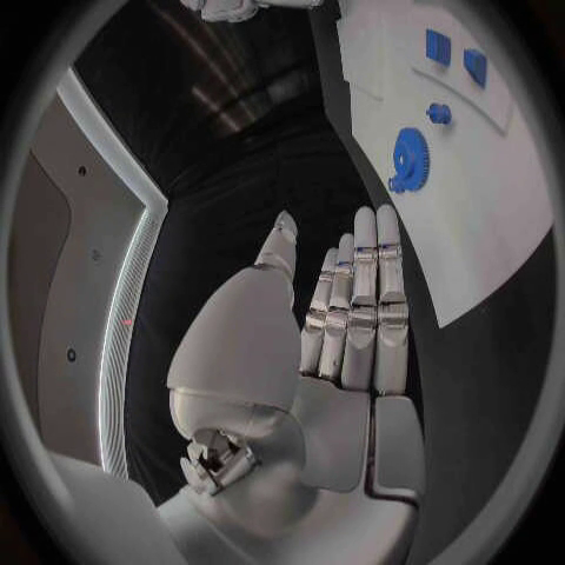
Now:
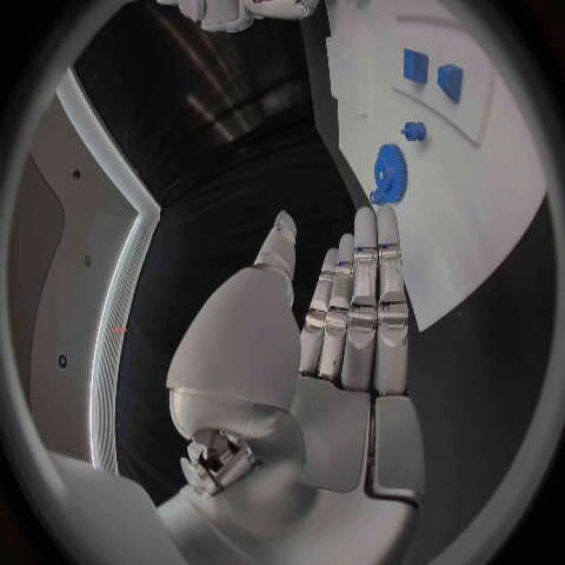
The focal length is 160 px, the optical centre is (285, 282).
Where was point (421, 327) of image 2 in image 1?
[441, 324]
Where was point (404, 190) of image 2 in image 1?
[426, 176]
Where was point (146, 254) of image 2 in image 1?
[154, 247]
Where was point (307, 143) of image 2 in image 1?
[316, 131]
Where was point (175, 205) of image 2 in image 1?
[183, 197]
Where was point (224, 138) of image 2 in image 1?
[230, 128]
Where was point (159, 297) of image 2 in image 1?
[168, 289]
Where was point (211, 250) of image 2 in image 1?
[219, 241]
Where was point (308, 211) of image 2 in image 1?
[319, 200]
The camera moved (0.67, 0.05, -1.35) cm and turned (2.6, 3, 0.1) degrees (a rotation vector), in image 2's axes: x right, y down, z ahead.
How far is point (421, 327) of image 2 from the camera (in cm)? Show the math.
In image 1: (441, 324)
Lens distortion: too large to triangulate
Depth ≈ 14.9 cm
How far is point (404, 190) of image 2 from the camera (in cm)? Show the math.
In image 1: (426, 176)
Lens distortion: too large to triangulate
Depth ≈ 14.1 cm
